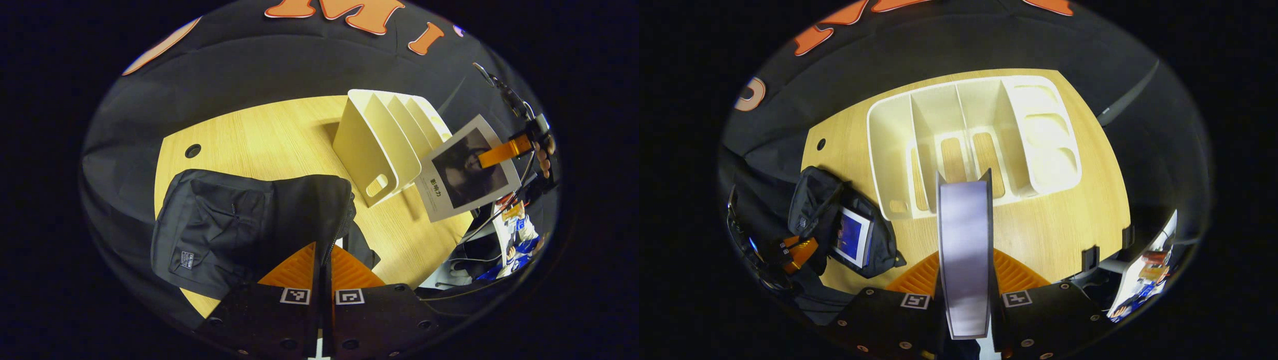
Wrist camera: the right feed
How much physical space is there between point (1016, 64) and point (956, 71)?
21.0 centimetres

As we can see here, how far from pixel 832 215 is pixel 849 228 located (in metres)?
0.06

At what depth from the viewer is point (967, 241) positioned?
0.09m

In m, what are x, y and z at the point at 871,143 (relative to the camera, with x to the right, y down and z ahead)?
(-0.155, -0.074, 0.258)

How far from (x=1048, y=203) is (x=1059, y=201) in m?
0.03

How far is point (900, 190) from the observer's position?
0.35m

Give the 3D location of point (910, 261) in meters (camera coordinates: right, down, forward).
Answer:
(-0.124, 0.235, 0.368)

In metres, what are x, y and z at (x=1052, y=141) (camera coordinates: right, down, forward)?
(0.151, -0.070, 0.230)

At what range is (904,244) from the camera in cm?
37.8

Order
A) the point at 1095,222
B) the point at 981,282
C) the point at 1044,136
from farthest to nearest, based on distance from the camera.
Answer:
the point at 1095,222 > the point at 1044,136 > the point at 981,282

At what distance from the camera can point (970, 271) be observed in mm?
88

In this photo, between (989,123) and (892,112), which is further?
(989,123)

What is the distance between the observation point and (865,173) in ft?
1.40

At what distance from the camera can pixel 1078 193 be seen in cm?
34.1

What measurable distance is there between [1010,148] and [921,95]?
200 millimetres

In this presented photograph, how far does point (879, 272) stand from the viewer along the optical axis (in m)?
0.35

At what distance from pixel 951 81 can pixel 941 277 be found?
582 mm

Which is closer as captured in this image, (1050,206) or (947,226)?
(947,226)

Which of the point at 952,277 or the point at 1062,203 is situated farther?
the point at 1062,203

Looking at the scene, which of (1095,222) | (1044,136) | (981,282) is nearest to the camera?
(981,282)

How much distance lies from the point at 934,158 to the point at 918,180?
7.4 cm

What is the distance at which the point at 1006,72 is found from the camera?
0.45 metres

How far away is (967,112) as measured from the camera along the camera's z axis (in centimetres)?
32.9
